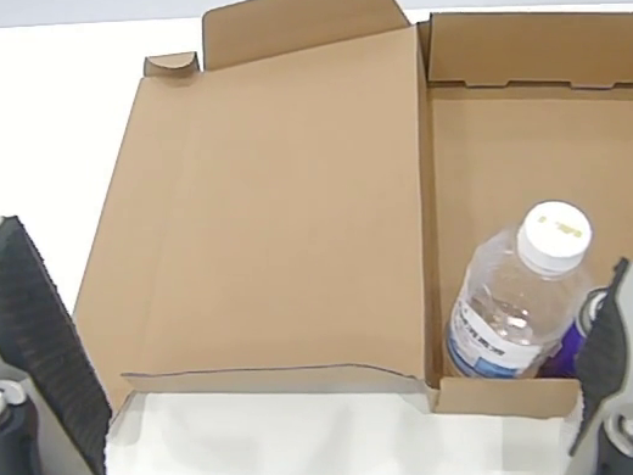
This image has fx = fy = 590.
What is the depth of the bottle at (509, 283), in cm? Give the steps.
Actual size ≈ 6.0 cm
Edge pixels: (471, 260), (570, 322)
Apparent size = √((570 - 471)² + (322 - 260)²) = 117 px
Depth = focal length × actual size / apparent size = 590 × 6.0 / 117 = 30.3 cm
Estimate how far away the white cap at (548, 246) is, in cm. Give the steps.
Actual size ≈ 3.5 cm
Edge pixels: (536, 272), (570, 205)
Apparent size = √((570 - 536)² + (272 - 205)²) = 75 px
Depth = focal length × actual size / apparent size = 590 × 3.5 / 75 = 27.5 cm
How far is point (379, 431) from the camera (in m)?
0.41
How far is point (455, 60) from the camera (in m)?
0.52
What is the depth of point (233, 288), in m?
0.42
